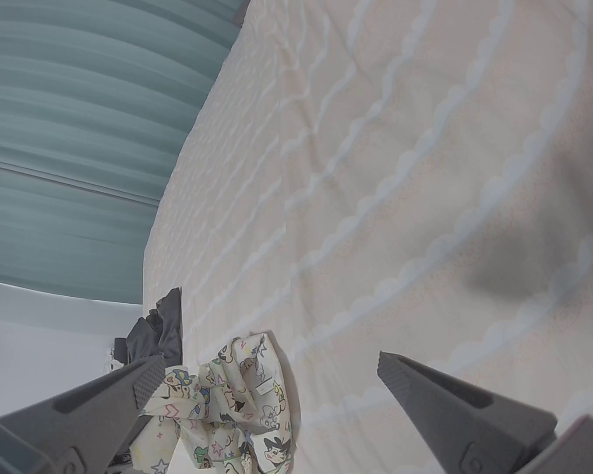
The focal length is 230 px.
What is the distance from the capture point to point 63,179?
3.581 ft

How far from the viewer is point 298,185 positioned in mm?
298

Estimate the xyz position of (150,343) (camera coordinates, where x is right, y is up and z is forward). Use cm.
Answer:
(-47.5, -35.3, 60.3)

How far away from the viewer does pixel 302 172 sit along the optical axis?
0.973 ft

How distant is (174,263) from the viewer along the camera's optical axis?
733mm

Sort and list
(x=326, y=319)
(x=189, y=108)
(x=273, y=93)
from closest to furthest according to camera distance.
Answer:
1. (x=326, y=319)
2. (x=273, y=93)
3. (x=189, y=108)

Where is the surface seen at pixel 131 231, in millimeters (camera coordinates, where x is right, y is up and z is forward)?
(-1452, 62, 1690)

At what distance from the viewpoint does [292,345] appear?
0.840 ft

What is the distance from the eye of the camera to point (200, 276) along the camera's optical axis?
0.508 meters

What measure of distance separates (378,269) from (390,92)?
0.601 ft

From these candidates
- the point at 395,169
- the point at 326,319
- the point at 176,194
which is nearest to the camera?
the point at 395,169

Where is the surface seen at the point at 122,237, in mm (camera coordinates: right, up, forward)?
(-1553, 12, 1683)

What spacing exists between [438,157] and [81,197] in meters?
2.069

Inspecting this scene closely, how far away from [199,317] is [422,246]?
0.467 meters

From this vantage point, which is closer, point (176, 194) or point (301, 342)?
point (301, 342)

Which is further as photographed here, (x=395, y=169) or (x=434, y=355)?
(x=395, y=169)

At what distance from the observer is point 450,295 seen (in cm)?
15.3

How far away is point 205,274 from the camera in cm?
48.8

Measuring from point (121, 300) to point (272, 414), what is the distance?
2.939m

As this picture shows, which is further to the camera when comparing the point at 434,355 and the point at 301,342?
the point at 301,342

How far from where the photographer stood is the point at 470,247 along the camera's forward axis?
5.88 inches

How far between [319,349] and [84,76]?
1.714 metres

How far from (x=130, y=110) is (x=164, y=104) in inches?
8.91
